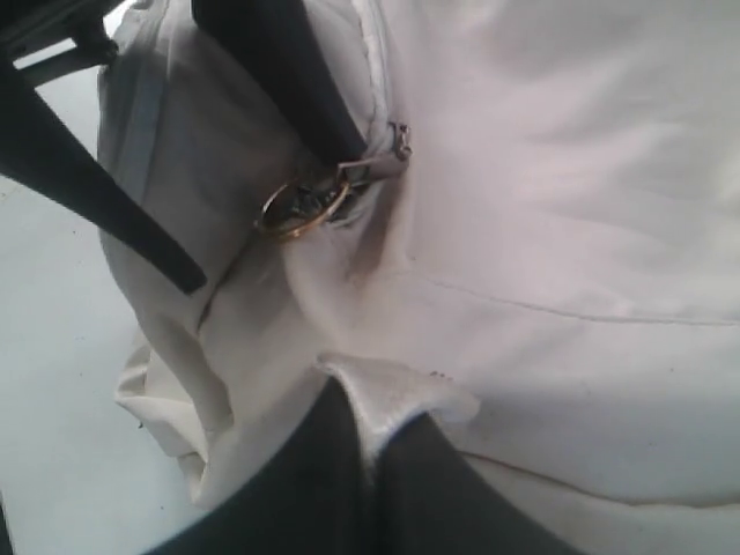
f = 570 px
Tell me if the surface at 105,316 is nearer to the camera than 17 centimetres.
No.
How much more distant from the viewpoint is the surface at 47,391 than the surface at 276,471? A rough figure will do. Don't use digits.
Twenty-five centimetres.
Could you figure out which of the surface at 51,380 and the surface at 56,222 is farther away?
The surface at 56,222.
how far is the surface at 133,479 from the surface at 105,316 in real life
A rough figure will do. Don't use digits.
Ten centimetres.
